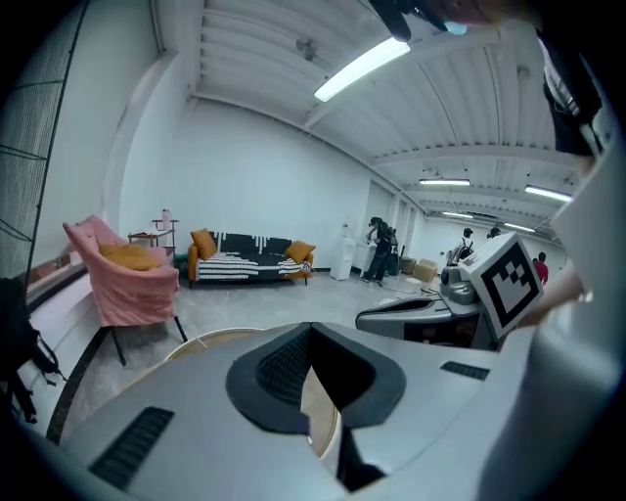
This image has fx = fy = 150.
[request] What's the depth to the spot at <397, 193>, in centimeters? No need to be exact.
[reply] 389 cm.
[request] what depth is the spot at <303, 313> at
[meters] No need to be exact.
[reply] 1.60 m.
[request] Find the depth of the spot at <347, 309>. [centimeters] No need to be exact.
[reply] 184 cm.
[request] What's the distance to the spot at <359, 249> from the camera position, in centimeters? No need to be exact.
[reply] 340 cm.
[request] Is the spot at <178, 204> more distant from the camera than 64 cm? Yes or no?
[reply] Yes.
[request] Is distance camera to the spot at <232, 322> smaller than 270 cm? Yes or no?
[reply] Yes.
